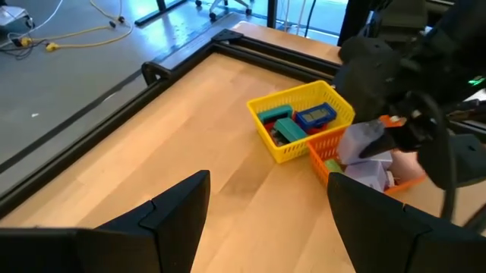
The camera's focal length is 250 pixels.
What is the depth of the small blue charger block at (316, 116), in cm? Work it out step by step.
True size ≈ 6.7 cm
Edges: (298, 123), (334, 110)
Apparent size = √((334 − 298)² + (123 − 110)²) = 38 px
Distance = focal length × true size / apparent size = 250 × 6.7 / 38 = 44.1 cm
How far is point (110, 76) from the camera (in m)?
1.988
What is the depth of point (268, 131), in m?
0.422
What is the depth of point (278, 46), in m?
0.582
